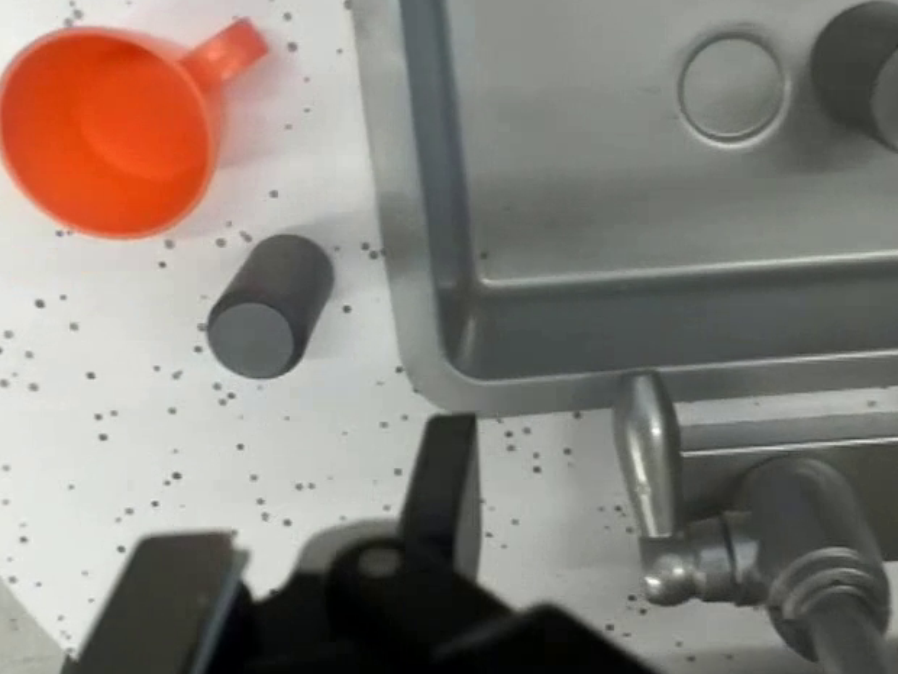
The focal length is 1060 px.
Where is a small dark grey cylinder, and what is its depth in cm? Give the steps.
Pixel: (268, 309)
Endpoints: (229, 285), (312, 327)
Size in pixels = sqrt((312 - 229)^2 + (327 - 285)^2) = 93 px
Physical size: about 2.5 cm
Distance from the camera = focal length * physical size / size in pixels = 1060 * 2.5 / 93 = 28.5 cm
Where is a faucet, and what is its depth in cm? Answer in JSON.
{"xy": [808, 518], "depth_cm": 32.4}
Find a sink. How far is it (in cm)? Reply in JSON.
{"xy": [412, 242], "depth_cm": 33.9}
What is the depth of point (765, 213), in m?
0.41
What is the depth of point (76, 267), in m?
0.34
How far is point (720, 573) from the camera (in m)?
0.33
